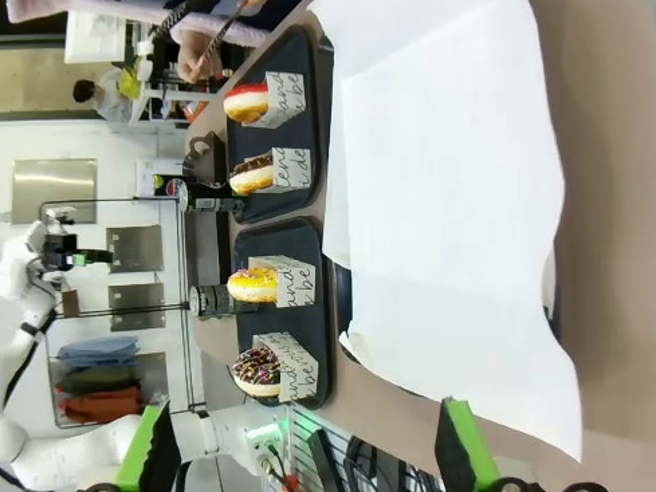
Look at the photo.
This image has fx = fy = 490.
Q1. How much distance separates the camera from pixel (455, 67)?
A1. 398 mm

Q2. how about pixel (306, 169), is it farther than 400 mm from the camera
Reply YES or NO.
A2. YES

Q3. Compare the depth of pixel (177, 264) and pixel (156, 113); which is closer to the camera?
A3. pixel (156, 113)

